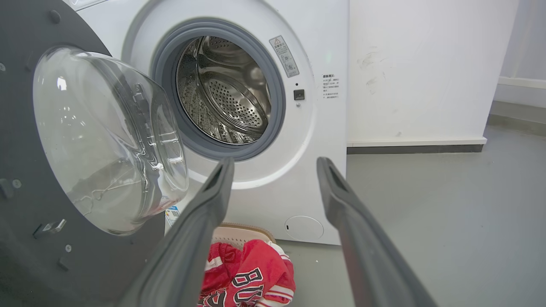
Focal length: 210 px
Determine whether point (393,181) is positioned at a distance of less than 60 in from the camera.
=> Yep
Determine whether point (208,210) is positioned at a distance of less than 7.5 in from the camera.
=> Yep
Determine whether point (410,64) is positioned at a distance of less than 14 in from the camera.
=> Nope
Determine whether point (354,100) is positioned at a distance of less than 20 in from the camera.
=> Nope
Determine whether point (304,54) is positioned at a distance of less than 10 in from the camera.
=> Nope
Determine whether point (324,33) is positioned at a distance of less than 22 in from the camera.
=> Yep
